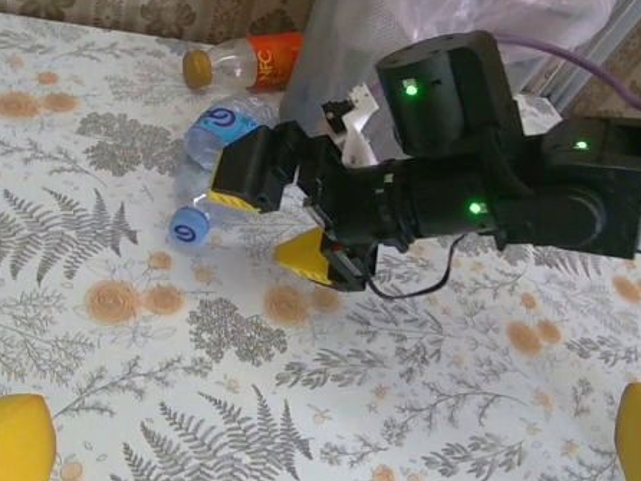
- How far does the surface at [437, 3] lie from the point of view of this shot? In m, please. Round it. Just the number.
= 0.44
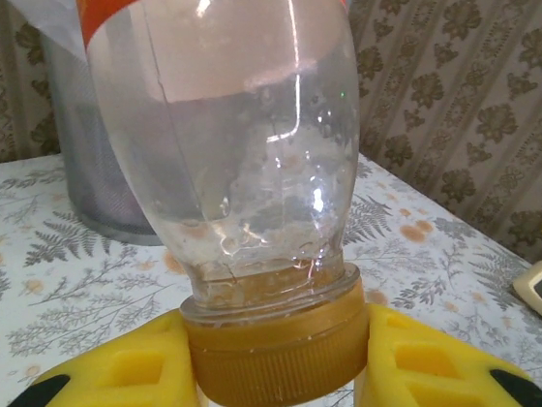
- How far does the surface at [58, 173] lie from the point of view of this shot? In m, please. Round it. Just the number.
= 0.52
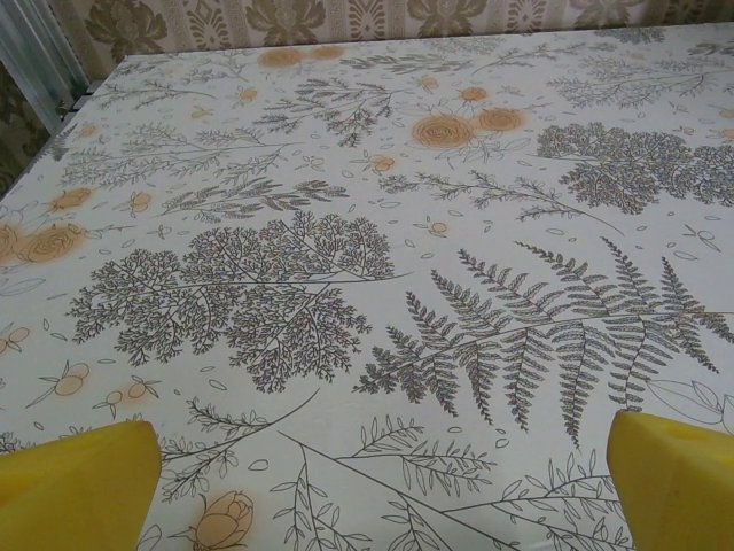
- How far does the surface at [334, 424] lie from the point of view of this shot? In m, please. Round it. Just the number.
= 0.17
